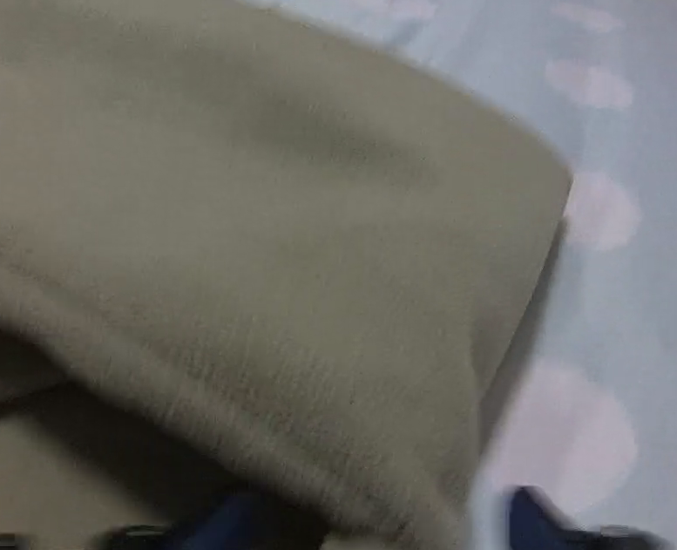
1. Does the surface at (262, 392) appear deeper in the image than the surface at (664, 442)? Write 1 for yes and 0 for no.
0
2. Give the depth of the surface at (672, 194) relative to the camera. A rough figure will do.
about 38 centimeters
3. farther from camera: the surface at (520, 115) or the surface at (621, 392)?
the surface at (520, 115)
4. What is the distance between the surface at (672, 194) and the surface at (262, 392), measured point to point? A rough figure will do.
about 33 centimeters
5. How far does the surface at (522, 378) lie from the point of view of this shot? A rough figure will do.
about 27 centimeters
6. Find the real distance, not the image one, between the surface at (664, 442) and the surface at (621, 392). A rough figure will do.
about 3 centimeters
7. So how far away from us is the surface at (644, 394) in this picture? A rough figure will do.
about 27 centimeters
